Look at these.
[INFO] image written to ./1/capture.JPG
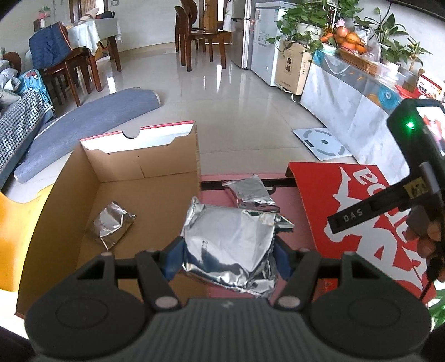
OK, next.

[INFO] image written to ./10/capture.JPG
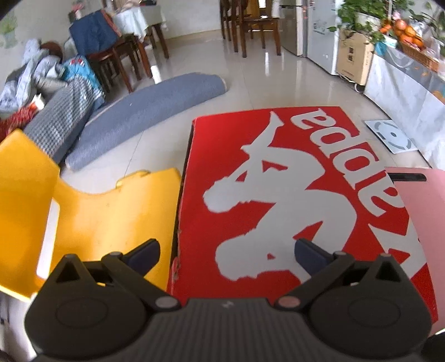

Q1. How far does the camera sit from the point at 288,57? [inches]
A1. 66.1 inches

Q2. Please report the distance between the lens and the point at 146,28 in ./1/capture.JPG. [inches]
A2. 104.9 inches

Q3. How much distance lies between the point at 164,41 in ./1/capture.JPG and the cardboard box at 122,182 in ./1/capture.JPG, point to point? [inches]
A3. 150.8 inches

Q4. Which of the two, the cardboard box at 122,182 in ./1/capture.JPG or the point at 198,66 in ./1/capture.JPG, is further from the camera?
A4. the point at 198,66 in ./1/capture.JPG

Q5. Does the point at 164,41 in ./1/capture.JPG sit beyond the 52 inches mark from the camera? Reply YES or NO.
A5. YES

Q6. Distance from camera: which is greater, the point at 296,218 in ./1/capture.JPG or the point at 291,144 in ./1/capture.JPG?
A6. the point at 291,144 in ./1/capture.JPG

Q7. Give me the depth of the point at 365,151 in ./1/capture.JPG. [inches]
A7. 32.1 inches

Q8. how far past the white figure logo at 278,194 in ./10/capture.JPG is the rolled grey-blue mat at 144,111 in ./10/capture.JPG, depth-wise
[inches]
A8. 30.8 inches

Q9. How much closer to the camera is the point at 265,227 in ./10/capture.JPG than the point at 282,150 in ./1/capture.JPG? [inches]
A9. 29.5 inches

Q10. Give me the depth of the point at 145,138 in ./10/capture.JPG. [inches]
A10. 38.4 inches

